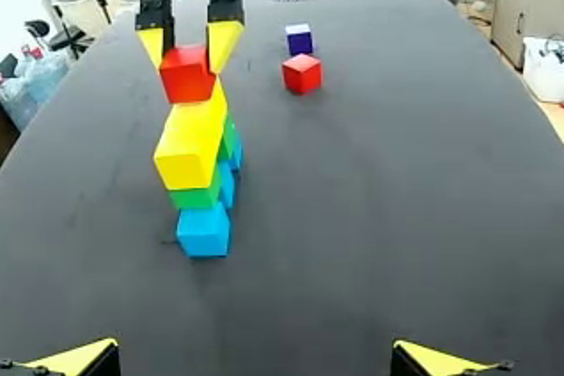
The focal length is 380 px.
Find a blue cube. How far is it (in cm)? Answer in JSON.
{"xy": [203, 227], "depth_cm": 25.9}
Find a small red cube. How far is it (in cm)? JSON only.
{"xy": [300, 70], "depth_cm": 37.1}
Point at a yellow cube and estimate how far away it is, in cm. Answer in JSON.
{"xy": [194, 126], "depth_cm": 23.7}
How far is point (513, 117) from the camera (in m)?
0.316
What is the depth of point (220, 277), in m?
0.266
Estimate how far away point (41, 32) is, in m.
1.853
